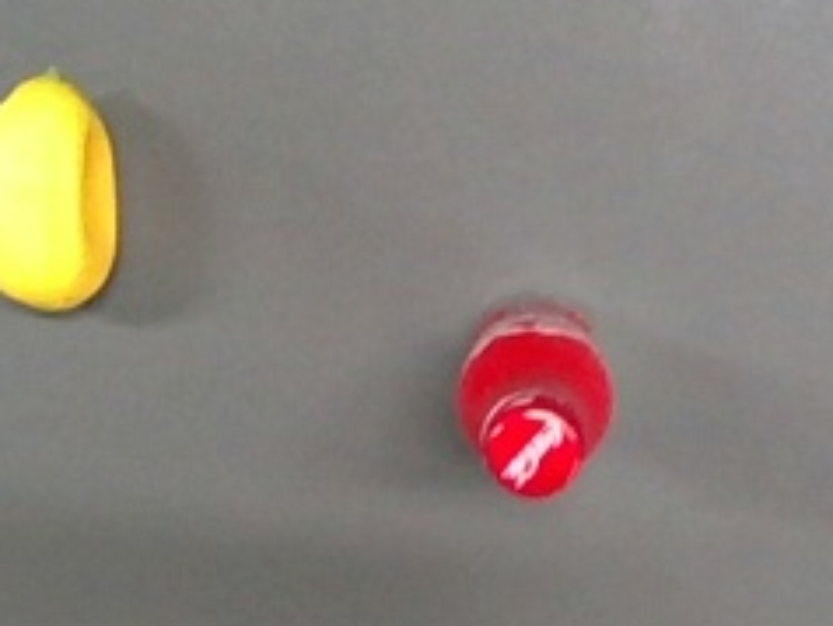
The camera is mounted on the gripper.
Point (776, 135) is zero centimetres above the table.
